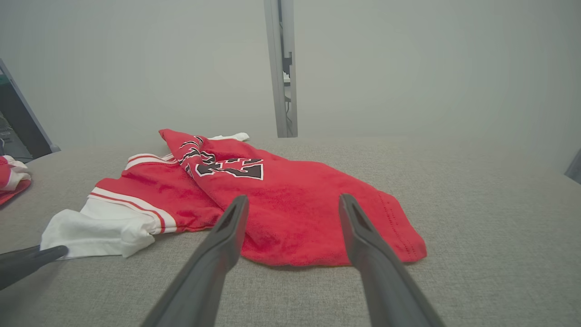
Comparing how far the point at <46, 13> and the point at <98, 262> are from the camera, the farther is the point at <46, 13>.
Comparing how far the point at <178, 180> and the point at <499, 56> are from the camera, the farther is the point at <499, 56>.
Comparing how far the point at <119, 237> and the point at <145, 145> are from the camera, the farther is the point at <145, 145>.
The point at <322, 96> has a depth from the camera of 686 mm.
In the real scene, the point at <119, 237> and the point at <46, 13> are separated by 893 mm, point to point.
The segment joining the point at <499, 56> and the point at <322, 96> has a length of 472 mm.
